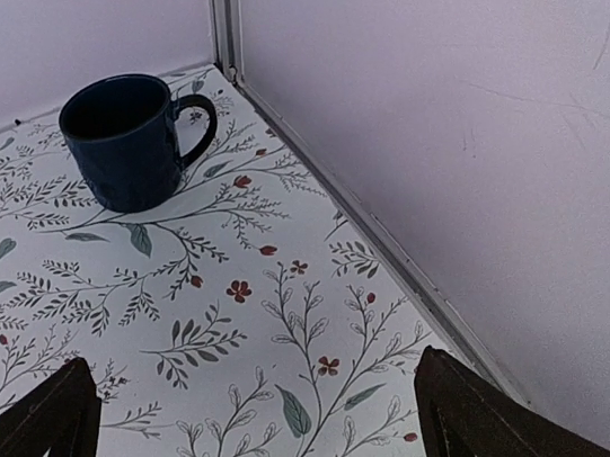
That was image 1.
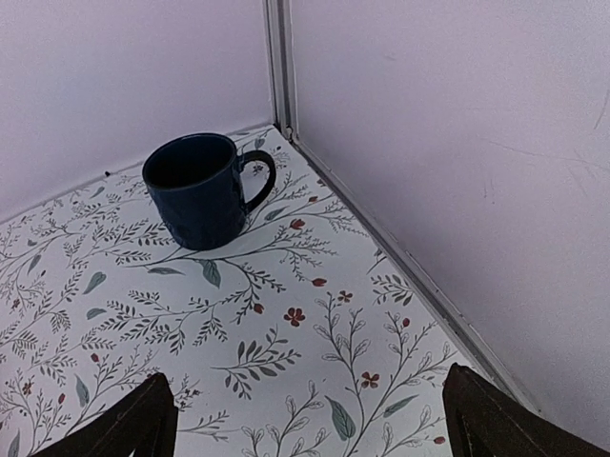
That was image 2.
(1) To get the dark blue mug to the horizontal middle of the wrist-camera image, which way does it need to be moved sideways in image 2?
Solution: Right.
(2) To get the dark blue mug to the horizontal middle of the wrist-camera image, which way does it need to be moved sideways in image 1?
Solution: Right.
